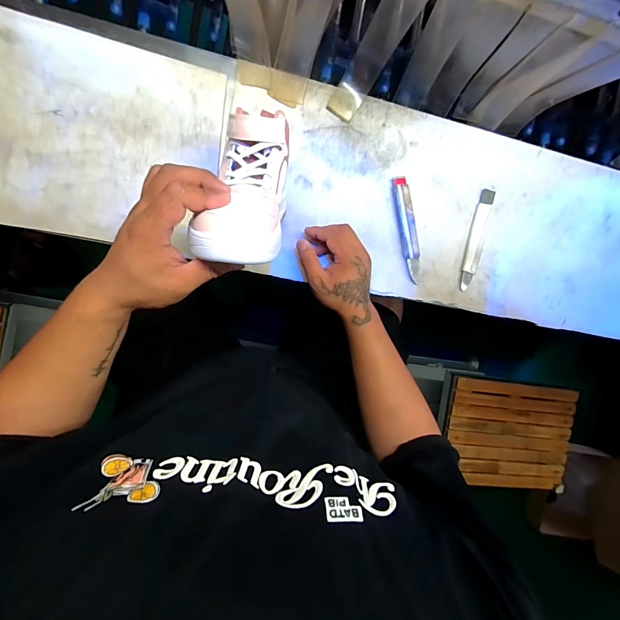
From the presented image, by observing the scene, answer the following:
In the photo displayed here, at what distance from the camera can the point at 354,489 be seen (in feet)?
0.94

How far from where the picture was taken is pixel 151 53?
473mm

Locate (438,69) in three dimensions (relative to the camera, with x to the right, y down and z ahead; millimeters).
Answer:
(182, -341, 478)

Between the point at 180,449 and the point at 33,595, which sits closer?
the point at 33,595

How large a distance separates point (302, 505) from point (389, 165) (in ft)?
1.59

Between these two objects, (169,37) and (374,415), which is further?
(169,37)

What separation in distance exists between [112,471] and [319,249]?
1.230ft

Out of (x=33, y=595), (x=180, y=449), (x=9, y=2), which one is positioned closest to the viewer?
(x=33, y=595)

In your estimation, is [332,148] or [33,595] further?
[332,148]

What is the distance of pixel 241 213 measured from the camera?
11.99 inches

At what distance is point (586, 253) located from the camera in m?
0.61

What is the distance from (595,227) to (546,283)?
0.14m

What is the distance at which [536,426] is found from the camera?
0.89 metres

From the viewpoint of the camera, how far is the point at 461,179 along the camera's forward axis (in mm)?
553

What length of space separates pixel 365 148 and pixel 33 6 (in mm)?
508

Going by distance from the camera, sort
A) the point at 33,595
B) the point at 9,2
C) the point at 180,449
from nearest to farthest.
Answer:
the point at 33,595
the point at 180,449
the point at 9,2

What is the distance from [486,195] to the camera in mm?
556

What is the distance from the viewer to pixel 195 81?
0.48m

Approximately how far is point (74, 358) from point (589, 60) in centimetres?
65.8

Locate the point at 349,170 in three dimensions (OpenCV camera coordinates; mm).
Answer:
(61, -216, 524)

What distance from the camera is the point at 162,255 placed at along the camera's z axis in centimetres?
29.5

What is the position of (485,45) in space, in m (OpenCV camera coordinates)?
(0.218, -0.329, 0.419)

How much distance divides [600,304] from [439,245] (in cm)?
34.1
